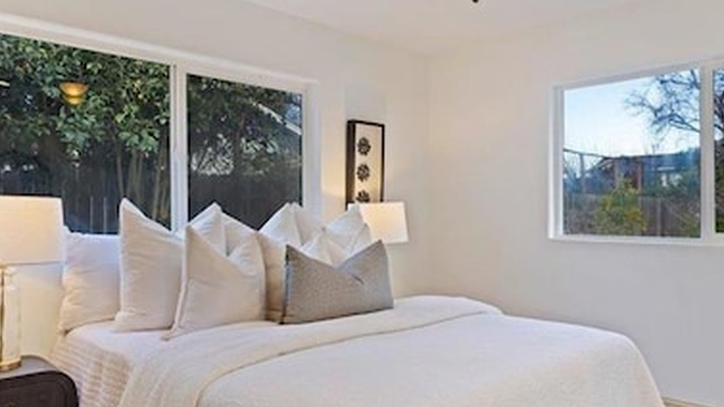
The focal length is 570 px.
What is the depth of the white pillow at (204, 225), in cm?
271.2
